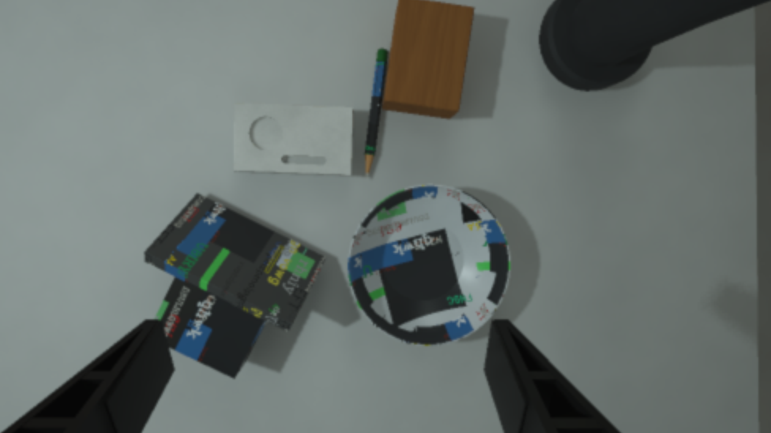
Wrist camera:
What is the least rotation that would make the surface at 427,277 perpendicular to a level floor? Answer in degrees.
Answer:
90
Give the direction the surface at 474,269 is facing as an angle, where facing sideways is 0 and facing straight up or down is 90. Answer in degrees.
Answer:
55
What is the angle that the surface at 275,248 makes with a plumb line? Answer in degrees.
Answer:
45
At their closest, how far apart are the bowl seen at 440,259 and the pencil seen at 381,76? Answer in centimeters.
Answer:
3.1
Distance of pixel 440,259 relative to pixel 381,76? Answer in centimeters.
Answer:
16.5
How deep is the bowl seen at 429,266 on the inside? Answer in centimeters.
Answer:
3.2
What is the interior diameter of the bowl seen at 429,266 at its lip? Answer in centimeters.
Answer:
13.0
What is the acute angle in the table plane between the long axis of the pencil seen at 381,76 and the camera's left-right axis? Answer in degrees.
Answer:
83
